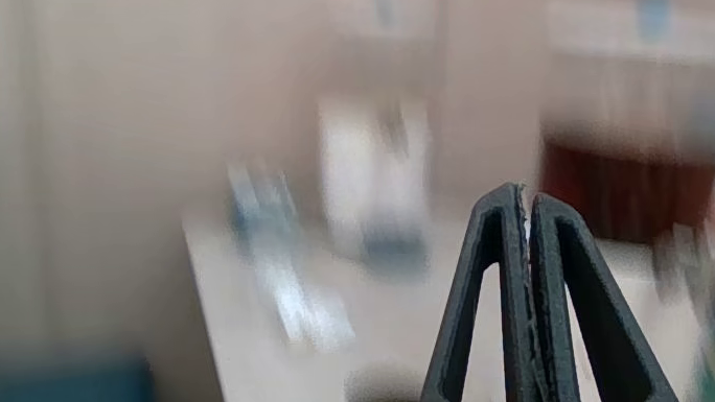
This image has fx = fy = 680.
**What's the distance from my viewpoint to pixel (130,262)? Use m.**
1.490 metres.

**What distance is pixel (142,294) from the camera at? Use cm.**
151.4 centimetres.

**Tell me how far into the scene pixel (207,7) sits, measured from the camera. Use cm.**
140.5 centimetres.

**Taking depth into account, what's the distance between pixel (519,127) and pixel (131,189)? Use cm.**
89.4 centimetres.

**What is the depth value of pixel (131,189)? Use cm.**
145.0 centimetres.

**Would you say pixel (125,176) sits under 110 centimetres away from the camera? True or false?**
False.

